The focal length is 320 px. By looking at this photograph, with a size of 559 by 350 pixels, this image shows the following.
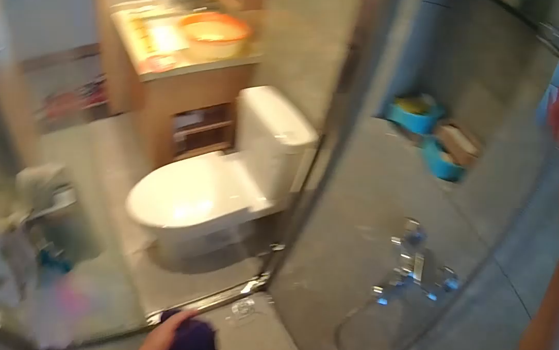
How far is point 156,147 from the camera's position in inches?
69.68

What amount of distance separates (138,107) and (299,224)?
4.549 ft

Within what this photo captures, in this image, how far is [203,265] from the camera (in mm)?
1494

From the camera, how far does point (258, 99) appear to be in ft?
4.09

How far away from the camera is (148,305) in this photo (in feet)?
4.17

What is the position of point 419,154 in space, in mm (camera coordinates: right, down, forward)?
(313, -39, 654)

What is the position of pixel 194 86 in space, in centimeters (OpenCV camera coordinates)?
(-42.0, -44.5, 150.6)

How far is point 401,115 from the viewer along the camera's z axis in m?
0.69

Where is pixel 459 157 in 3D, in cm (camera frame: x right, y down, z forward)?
(39.5, -2.9, 60.6)

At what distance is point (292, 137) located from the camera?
3.796 ft

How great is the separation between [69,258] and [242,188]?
1.03 m

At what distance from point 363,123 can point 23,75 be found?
1.62m

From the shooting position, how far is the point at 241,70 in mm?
1456

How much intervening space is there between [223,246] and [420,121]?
1.14 meters

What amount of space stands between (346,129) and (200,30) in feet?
3.09

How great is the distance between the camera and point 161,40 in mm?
1267

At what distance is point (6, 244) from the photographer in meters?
0.39
